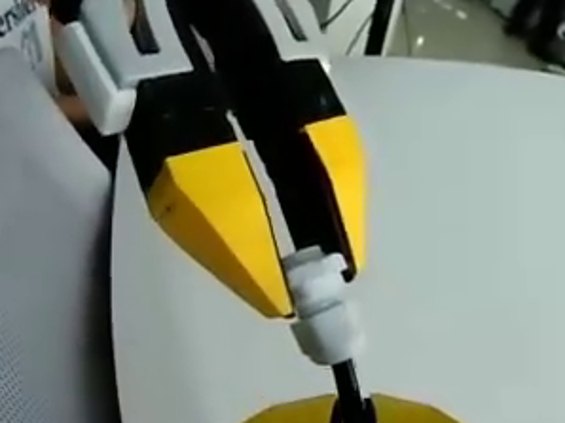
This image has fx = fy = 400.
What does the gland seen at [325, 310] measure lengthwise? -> 3cm.
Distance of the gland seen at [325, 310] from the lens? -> 10cm.
